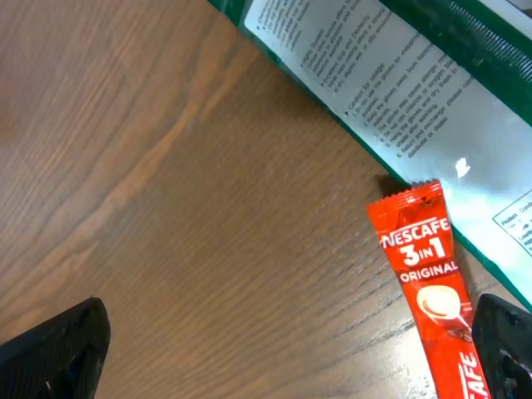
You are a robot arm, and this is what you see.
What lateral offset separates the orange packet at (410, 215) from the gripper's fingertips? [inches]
right: 2.2
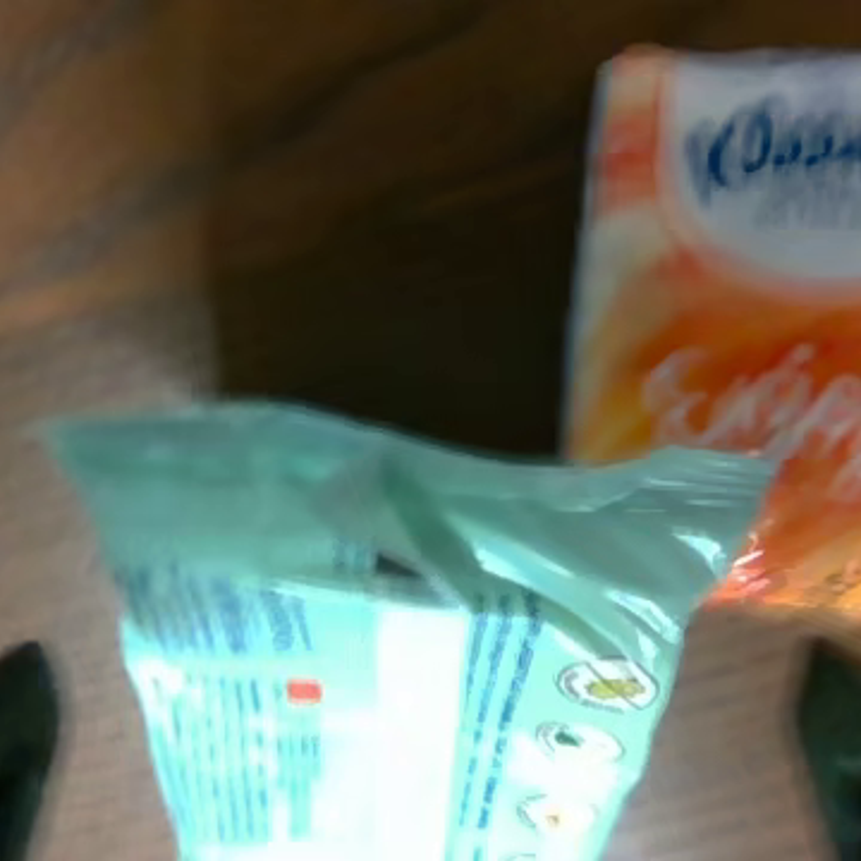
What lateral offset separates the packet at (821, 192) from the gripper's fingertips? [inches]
right: 1.8
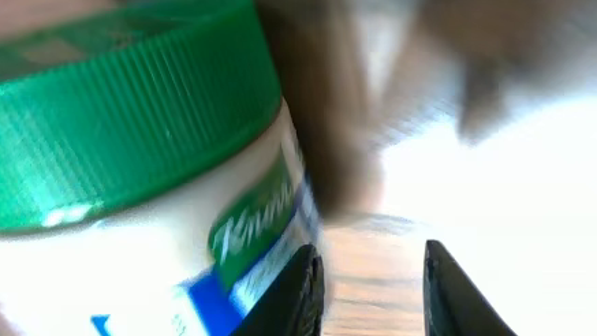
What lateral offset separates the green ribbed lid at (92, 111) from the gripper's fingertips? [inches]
left: 1.8
